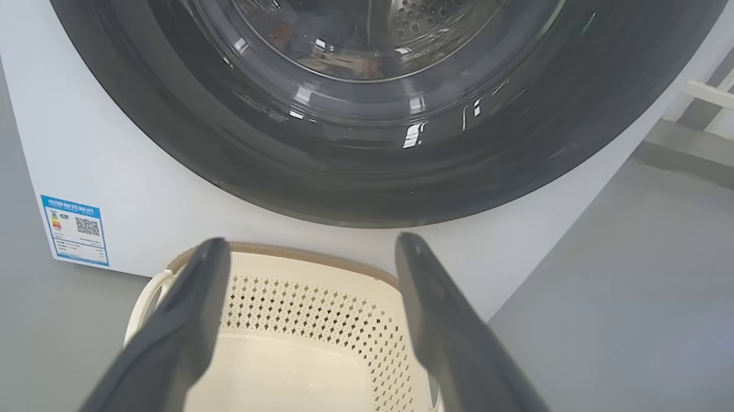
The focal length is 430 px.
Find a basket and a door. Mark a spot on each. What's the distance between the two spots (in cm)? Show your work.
Basket: pixel (324, 311), depth ≈ 53.7 cm
Door: pixel (113, 86), depth ≈ 35.1 cm
Gap across the image ≈ 30.1 cm
Depth gap = 53.7 - 35.1 = 18.6 cm
Straight-line distance = sqrt(gap across the image^2 + depth gap^2) = sqrt(30.1^2 + 18.6^2) = 35.4 cm
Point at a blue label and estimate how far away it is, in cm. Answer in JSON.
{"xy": [74, 229], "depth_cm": 50.9}
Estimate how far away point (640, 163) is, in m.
1.278
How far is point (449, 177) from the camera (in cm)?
38.8
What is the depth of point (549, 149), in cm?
36.0
